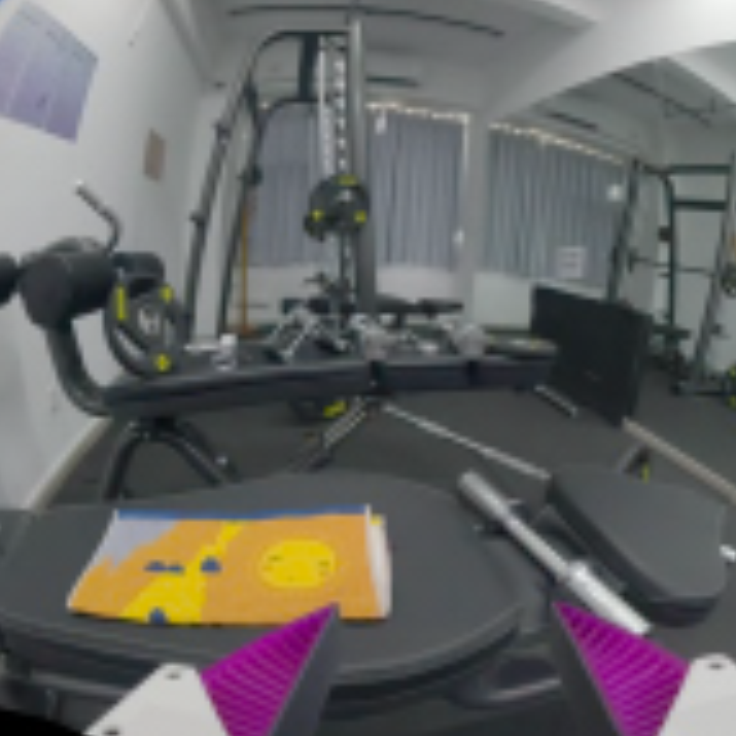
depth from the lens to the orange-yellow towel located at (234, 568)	44.1 centimetres
